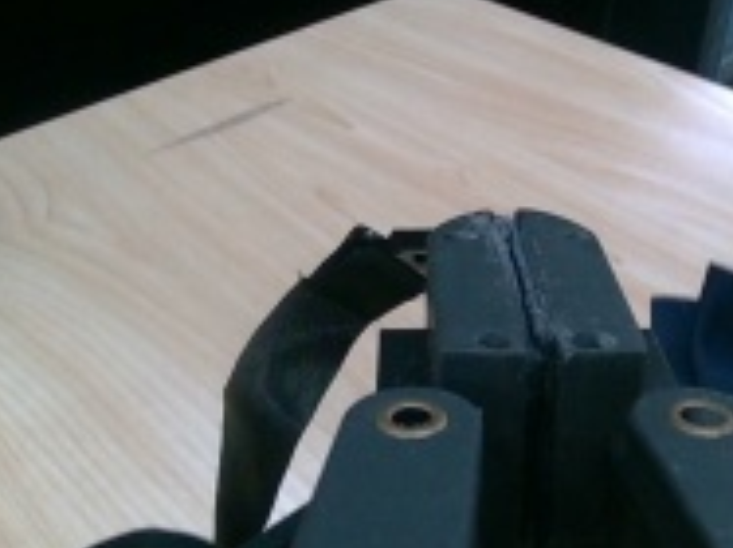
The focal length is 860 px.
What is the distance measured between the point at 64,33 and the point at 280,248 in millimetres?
866

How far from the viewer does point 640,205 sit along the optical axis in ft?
1.320

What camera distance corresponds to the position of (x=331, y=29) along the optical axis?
58.5 cm

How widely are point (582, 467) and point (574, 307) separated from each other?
1.6 cm

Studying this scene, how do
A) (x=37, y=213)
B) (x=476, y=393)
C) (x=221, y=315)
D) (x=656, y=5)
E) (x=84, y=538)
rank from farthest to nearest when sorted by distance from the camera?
(x=656, y=5), (x=37, y=213), (x=221, y=315), (x=84, y=538), (x=476, y=393)

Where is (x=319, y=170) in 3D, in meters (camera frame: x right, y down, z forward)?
(-0.023, -0.054, 0.440)

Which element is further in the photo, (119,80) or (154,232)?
(119,80)

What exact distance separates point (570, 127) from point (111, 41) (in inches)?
34.56

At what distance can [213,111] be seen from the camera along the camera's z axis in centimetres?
49.7

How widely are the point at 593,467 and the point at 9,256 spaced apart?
14.51 inches

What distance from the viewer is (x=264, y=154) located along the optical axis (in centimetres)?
45.7

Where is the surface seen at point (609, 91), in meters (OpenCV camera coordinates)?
(0.146, -0.109, 0.495)

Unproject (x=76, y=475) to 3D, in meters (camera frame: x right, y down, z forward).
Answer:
(-0.097, 0.068, 0.300)

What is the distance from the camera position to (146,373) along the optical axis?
33.5cm

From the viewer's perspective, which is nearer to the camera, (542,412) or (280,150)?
(542,412)

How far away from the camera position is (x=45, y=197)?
43.5 cm

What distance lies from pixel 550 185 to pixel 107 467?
0.241 meters

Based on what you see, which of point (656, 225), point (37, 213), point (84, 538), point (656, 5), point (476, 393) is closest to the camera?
point (476, 393)

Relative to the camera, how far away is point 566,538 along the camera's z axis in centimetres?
8.2

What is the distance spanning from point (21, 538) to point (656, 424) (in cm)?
25.9

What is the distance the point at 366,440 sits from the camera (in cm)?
6.9

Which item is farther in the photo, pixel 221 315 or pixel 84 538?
pixel 221 315

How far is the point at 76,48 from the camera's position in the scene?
3.761ft
